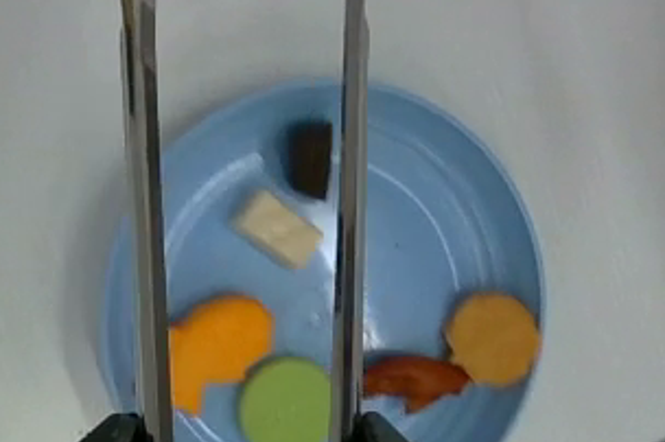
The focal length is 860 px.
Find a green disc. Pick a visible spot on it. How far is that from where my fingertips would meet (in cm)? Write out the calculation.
Where the fingertips would meet: at (244, 433), depth ≈ 14.9 cm
Green disc: at (283, 408), depth ≈ 37.3 cm
Ahead = object depth − fingertip depth = 37.3 − 14.9 = 22.4 cm
Right of the fingertips ≈ 1.8 cm
Down from the fingertips ≈ 1.8 cm
Distance = √(ahead² + right² + down²) = √(22.4² + 1.8² + 1.8²) = 22.5 cm
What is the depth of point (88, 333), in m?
0.36
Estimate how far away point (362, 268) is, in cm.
38.2
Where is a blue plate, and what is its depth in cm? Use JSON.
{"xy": [449, 233], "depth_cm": 39.1}
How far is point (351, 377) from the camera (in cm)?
37.9
